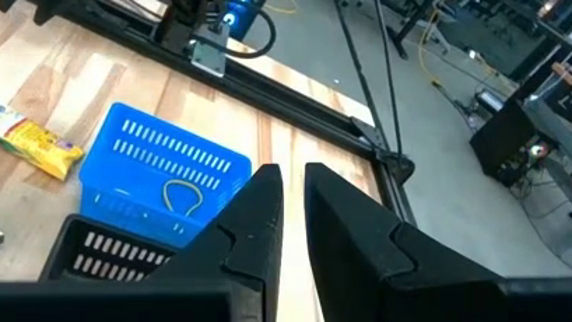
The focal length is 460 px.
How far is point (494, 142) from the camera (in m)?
3.32
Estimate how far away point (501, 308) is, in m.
0.04
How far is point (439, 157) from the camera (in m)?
3.03
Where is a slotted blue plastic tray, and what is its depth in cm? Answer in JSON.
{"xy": [144, 154], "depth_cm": 46.8}
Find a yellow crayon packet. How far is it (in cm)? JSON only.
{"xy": [2, 126], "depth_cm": 40.1}
